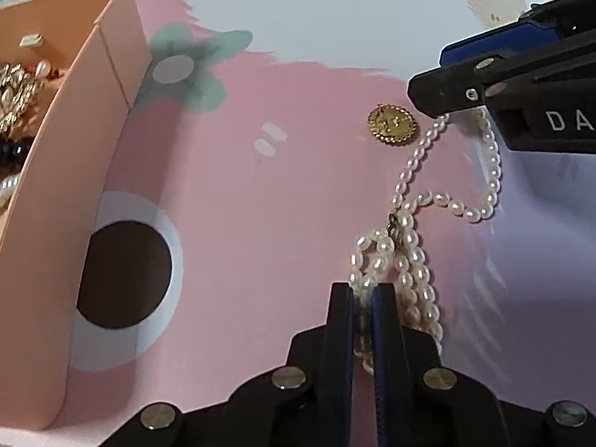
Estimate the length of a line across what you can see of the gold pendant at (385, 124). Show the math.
True span ≈ 2.0 cm
Opposite edges: (368, 124), (416, 124)
Apparent span = 416 - 368 = 48 px
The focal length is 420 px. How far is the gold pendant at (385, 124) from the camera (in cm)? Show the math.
Distance = focal length × true span / apparent span = 420 × 2.0 / 48 = 17.5 cm
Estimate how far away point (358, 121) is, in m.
0.173
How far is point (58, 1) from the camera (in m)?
0.145
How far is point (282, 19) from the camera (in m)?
0.210
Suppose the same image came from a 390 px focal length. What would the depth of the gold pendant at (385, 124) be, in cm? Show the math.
Distance = focal length × true span / apparent span = 390 × 2.0 / 48 = 16.2 cm
